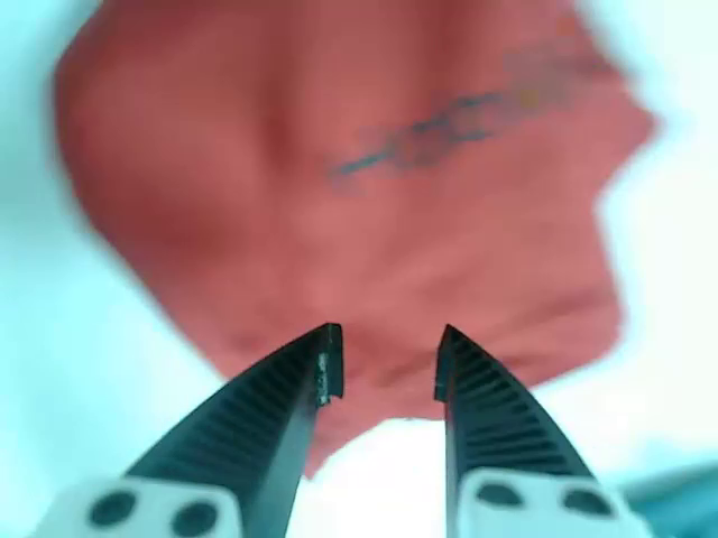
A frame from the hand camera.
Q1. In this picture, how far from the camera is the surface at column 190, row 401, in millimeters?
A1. It's about 207 millimeters away.

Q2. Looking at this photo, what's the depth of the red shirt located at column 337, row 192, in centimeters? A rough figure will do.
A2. Around 18 centimeters.

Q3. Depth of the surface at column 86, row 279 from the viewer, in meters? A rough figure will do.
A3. It's 0.19 meters away.

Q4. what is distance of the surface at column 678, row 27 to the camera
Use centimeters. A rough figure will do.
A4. 16 centimeters, roughly.

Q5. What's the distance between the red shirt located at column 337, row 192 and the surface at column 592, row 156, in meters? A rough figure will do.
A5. My estimate is 0.09 meters.

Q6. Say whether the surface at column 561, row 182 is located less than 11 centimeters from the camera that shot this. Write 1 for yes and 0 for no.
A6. 0

